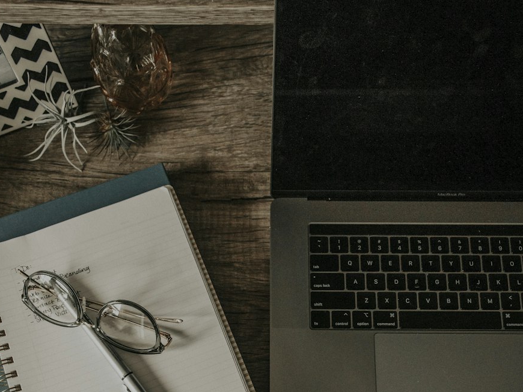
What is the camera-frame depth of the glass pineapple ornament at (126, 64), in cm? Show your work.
Edge pixels: (133, 25), (133, 115)
True size across the line of sight ≈ 11.9 cm
Size in the image = 115 - 25 = 90 px
Focal length ≈ 610 px
Depth = focal length × true size / size in the image = 610 × 11.9 / 90 = 80.7 cm
